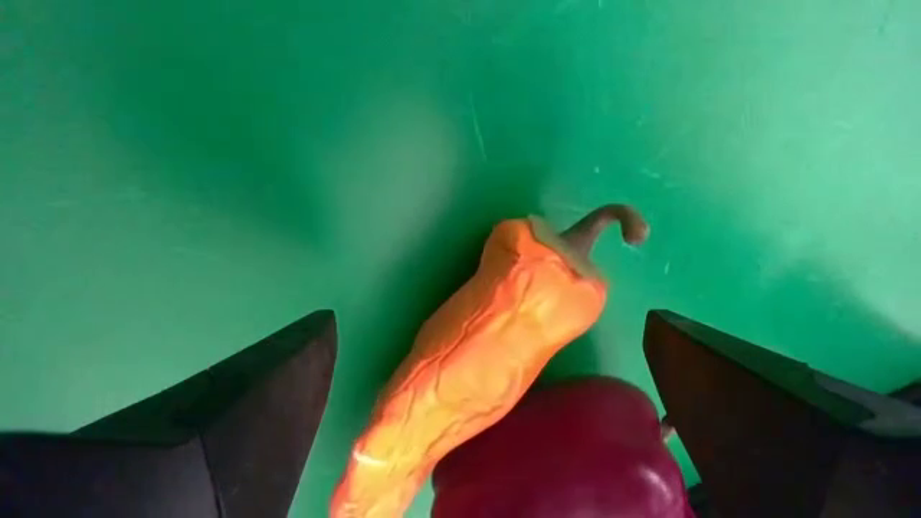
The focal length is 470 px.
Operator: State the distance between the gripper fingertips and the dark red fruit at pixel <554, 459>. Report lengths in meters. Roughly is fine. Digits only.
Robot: 0.05
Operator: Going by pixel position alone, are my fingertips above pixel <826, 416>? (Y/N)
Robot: Y
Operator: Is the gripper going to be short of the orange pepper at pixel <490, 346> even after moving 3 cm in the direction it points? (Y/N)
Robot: N
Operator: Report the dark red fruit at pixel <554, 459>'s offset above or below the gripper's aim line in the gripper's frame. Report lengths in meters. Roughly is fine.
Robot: 0.05 down
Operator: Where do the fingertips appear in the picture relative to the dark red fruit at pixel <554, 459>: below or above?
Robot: above
